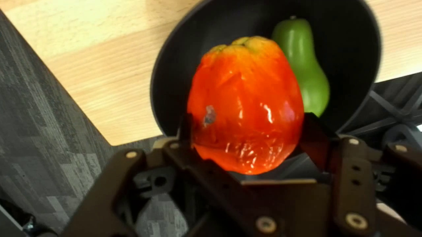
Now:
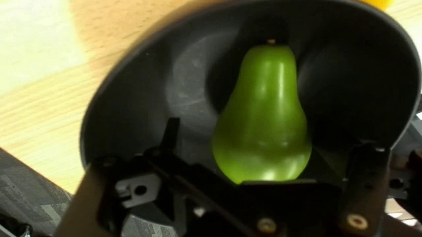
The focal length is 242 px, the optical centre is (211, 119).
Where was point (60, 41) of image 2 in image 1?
[133, 11]
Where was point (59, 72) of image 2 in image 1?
[127, 35]
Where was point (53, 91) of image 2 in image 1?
[119, 49]
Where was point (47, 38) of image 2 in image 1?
[125, 7]
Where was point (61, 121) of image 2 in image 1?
[119, 75]
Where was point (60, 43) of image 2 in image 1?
[133, 13]
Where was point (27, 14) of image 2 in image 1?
out of view
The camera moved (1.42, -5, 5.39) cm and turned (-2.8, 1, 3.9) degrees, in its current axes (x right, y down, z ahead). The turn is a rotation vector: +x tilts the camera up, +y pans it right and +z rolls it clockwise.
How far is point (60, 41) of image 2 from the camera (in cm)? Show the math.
Match in image 1: (133, 11)
Lens distortion: small
Corrected for the turn = (133, 11) rotated by (2.8, -1, -3.9) degrees = (119, 2)
Parallax in x = 119 - 60 = 59 px
Pixels from centre = 119 - 211 = -92 px
Depth = (focal length · move right - pixels from centre · move ahead) / parallax = (242 · 1.42 - (-92) · 5.39) / 59 = (343.64 - (-495.88)) / 59 = 839.52 / 59 = 14.2 cm
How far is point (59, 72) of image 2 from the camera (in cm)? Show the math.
Match in image 1: (127, 35)
Lens distortion: small
Corrected for the turn = (127, 35) rotated by (2.8, -1, -3.9) degrees = (115, 27)
Parallax in x = 115 - 59 = 56 px
Pixels from centre = 115 - 211 = -96 px
Depth = (focal length · move right - pixels from centre · move ahead) / parallax = (242 · 1.42 - (-96) · 5.39) / 56 = (343.64 - (-517.44)) / 56 = 861.08 / 56 = 15.4 cm
